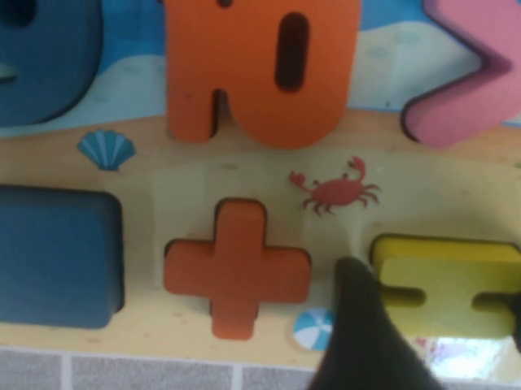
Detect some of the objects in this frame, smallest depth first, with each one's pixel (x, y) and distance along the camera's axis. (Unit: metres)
1. pink letter puzzle piece: [476, 103], 0.098 m
2. blue square puzzle piece: [61, 258], 0.114 m
3. wooden puzzle board: [170, 189], 0.115 m
4. orange cross puzzle piece: [236, 270], 0.115 m

